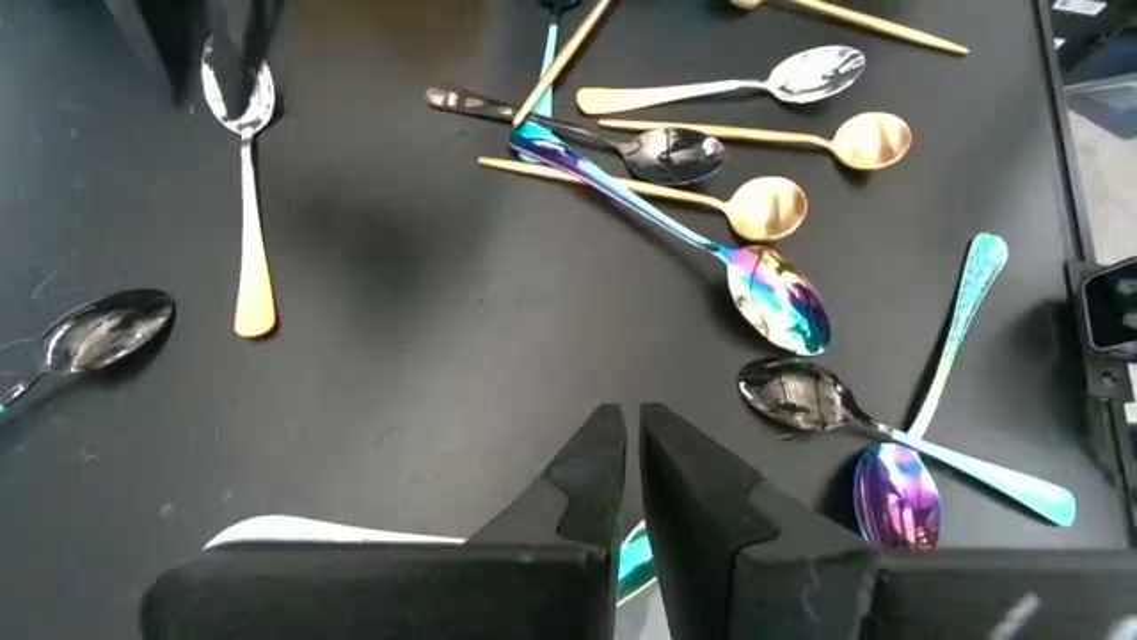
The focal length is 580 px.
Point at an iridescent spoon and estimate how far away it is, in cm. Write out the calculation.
Pixel: (791, 390)
Edges: (739, 373), (1070, 492)
Span in pixels = √((1070 − 739)² + (492 − 373)²) = 352 px
Actual span ≈ 17.0 cm
Distance = focal length × actual span / span in pixels = 580 × 17.0 / 352 = 28.0 cm
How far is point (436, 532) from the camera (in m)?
0.252
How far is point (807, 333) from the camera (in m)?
0.283
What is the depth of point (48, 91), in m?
0.311
